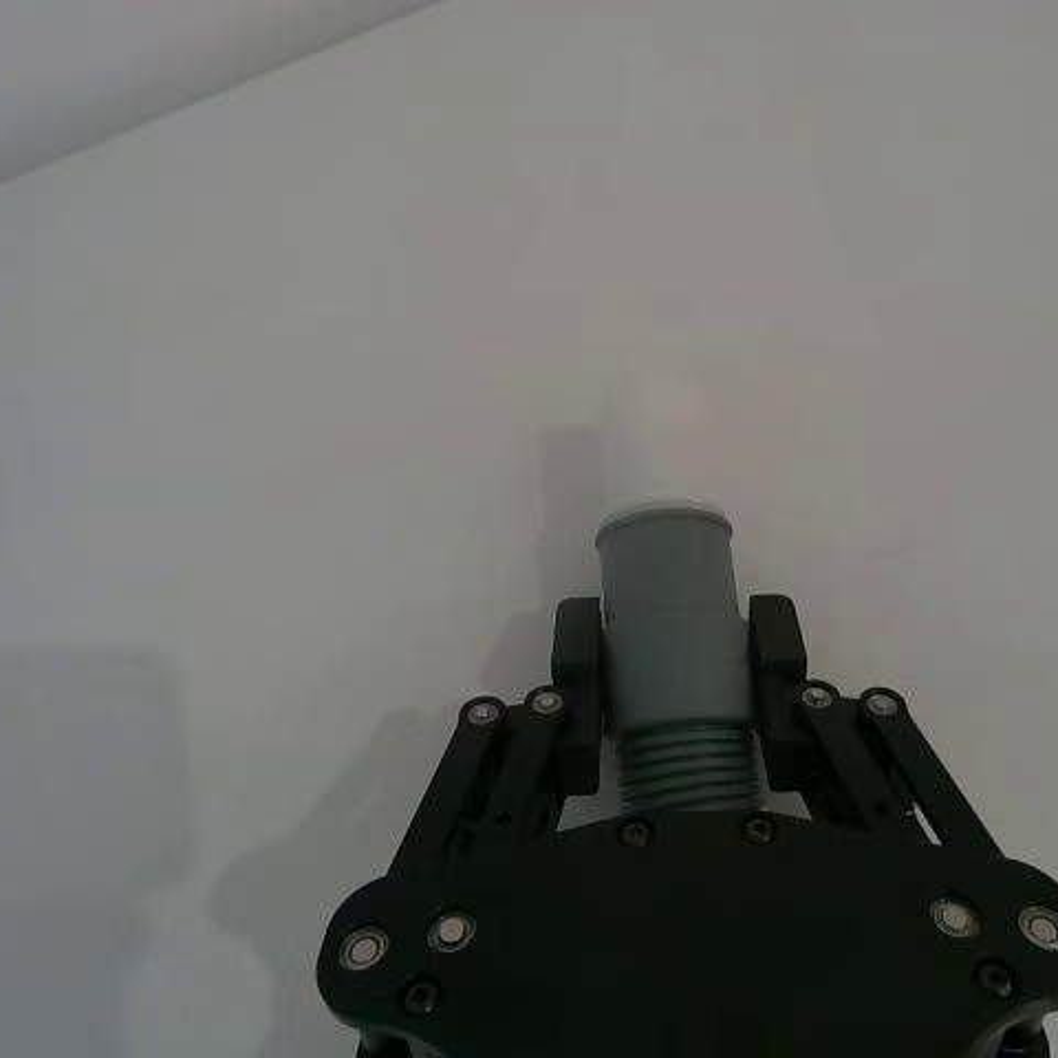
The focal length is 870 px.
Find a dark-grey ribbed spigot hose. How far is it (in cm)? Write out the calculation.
Position in the image: (675, 768)
Edges: (609, 665), (747, 652)
Apparent size = sqrt((747 - 609)**2 + (665 - 652)**2) = 139 px
Actual size ~ 2.5 cm
Depth = focal length * actual size / apparent size = 870 * 2.5 / 139 = 15.6 cm
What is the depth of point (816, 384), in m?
0.207
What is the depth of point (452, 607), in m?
0.193
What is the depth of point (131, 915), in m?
0.166
